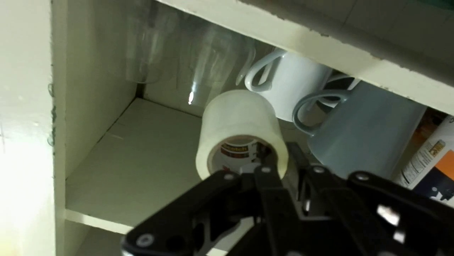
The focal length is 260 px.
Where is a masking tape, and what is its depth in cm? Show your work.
Position in the image: (241, 110)
Endpoints: (199, 135), (281, 134)
Span in the image = √((281 - 199)² + (135 - 134)²) = 82 px
Actual span ≈ 5.2 cm
Depth = focal length · actual span / span in the image = 260 · 5.2 / 82 = 16.5 cm
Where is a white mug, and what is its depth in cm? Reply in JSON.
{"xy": [294, 81], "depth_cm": 32.2}
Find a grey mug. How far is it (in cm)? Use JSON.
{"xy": [365, 124], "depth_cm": 27.1}
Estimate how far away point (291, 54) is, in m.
0.31
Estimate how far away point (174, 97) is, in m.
0.56
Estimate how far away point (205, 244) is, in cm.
10.4
